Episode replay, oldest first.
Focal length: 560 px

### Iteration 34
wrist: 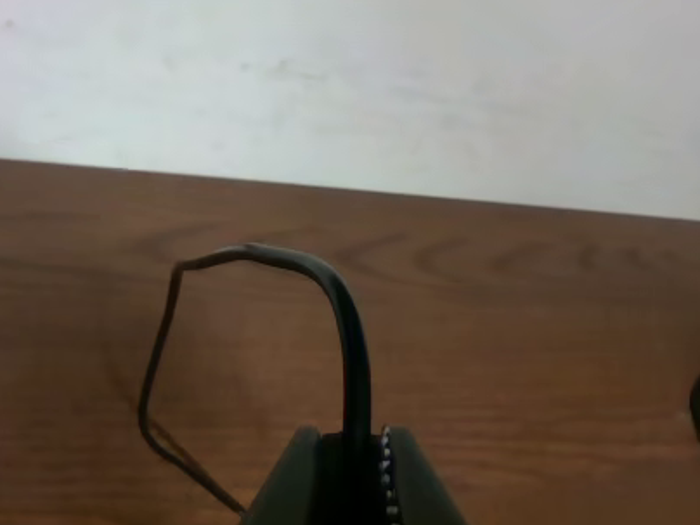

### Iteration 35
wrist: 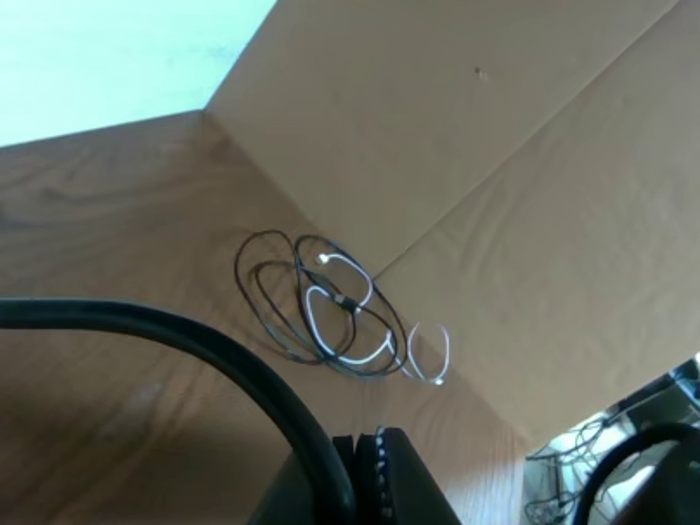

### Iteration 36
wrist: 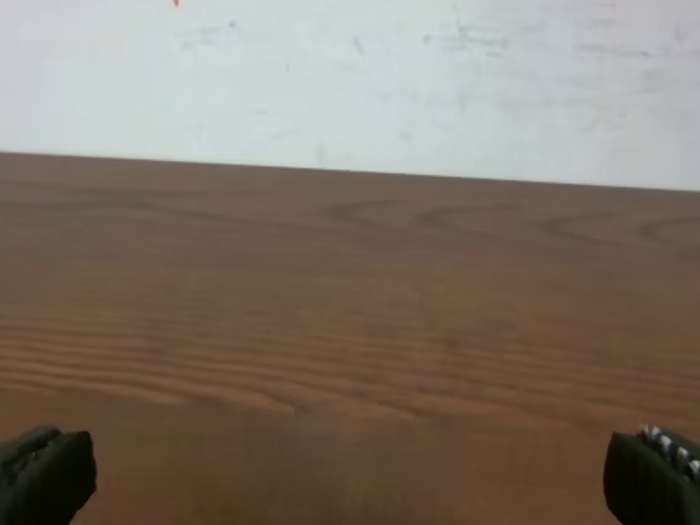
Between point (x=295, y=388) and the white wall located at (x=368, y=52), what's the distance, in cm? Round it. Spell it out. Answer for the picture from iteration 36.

thirty-seven centimetres

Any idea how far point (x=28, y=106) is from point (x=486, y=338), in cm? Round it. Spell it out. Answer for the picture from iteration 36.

fifty-five centimetres

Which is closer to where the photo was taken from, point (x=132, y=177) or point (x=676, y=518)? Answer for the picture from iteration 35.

point (x=676, y=518)

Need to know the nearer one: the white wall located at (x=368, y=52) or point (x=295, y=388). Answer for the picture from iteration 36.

point (x=295, y=388)

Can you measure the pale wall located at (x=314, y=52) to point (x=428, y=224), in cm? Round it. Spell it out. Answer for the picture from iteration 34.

twenty-five centimetres

